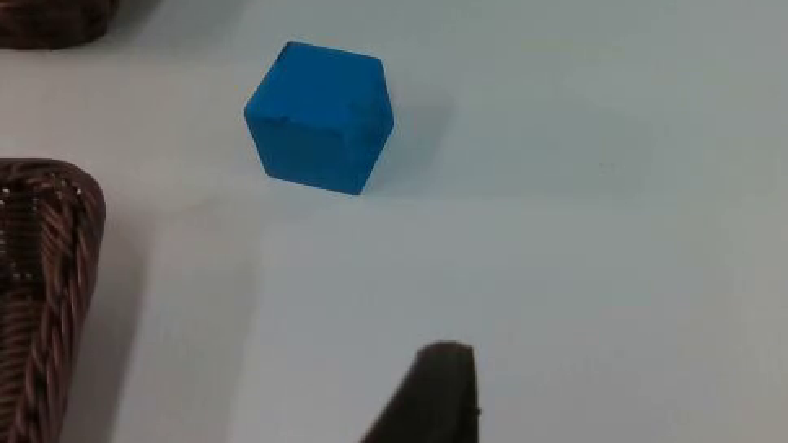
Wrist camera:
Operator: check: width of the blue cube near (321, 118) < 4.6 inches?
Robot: yes
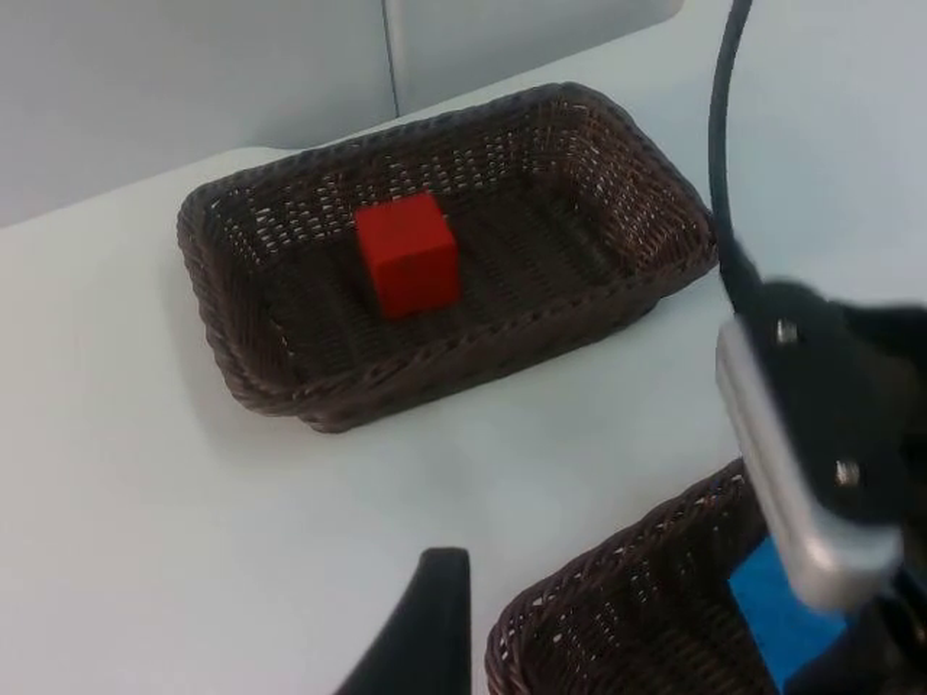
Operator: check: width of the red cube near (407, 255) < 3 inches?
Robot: yes
